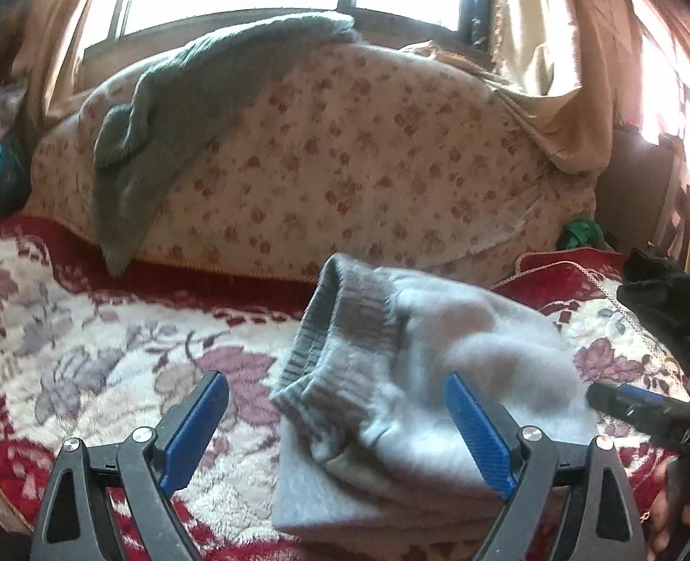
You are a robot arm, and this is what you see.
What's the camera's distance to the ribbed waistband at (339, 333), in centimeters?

17.9 cm

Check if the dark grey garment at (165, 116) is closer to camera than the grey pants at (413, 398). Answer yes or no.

no

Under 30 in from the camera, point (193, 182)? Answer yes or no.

yes

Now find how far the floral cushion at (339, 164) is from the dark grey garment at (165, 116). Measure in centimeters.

36.8 cm

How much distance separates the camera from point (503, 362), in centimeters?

17.5 cm

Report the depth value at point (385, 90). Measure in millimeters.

494 mm

